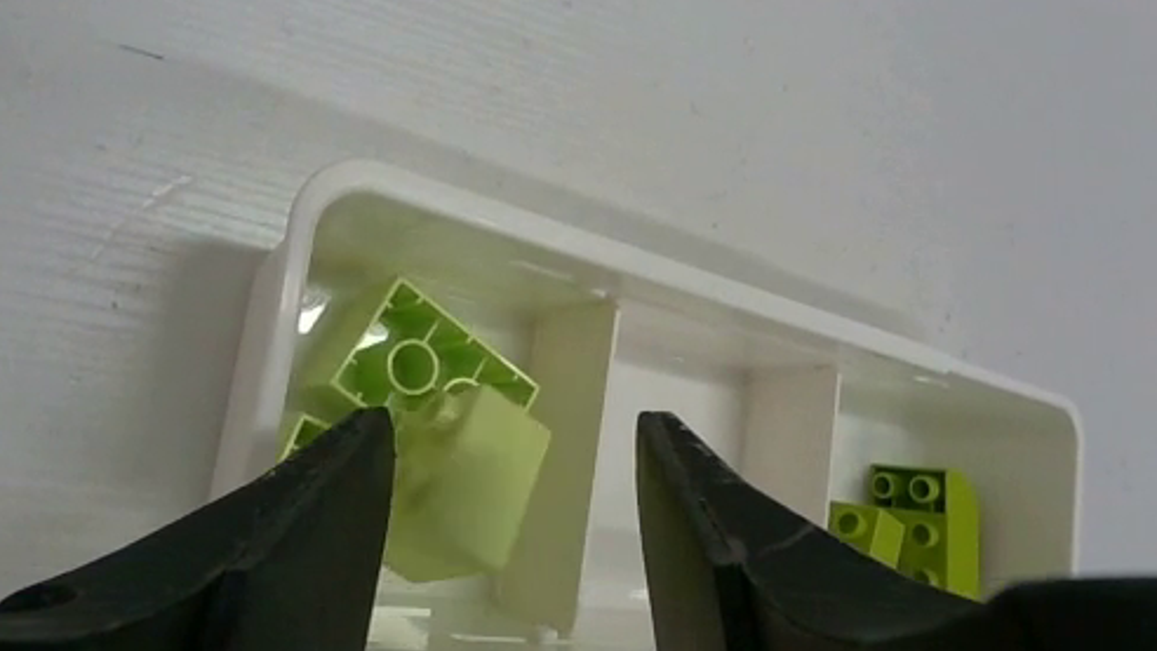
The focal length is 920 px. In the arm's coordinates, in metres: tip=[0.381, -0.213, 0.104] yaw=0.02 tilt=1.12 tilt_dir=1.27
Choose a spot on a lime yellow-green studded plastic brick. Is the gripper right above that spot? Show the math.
Lime yellow-green studded plastic brick: at (471, 447)
Spot straight below the gripper: (324, 438)
Offset right in the picture ≈ 0.019 m
Offset up in the picture ≈ -0.003 m
Picture right, in the arm's axes = (cos(yaw), sin(yaw)) = (cos(0.02), sin(0.02)) = (1.000, 0.020)
Picture up, in the arm's axes = (-sin(yaw), cos(yaw)) = (-0.020, 1.000)
Move = offset right × picture right + offset up × picture up = 0.019 × (1.000, 0.020) + (-0.003) × (-0.020, 1.000) = (0.019, -0.003) m
Target = tip + move = (0.381, -0.213) + (0.019, -0.003) = (0.400, -0.216) m
Distance to move = √(0.019² + (-0.003)²) = 0.019 m
Lined up (within 0.02 m)? 0.019 < 0.02, so yes
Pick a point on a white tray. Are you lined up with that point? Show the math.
White tray: at (805, 398)
Spot straight below the gripper: (324, 438)
Offset right in the picture ≈ 0.143 m
Offset up in the picture ≈ 0.012 m
Picture right, in the arm's axes = (cos(yaw), sin(yaw)) = (cos(0.02), sin(0.02)) = (1.000, 0.020)
Picture up, in the arm's axes = (-sin(yaw), cos(yaw)) = (-0.020, 1.000)
Move = offset right × picture right + offset up × picture up = 0.143 × (1.000, 0.020) + 0.012 × (-0.020, 1.000) = (0.143, 0.015) m
Target = tip + move = (0.381, -0.213) + (0.143, 0.015) = (0.524, -0.198) m
Distance to move = √(0.143² + 0.015²) = 0.144 m
Lined up (within 0.02 m)? 0.144 ≥ 0.02, so no
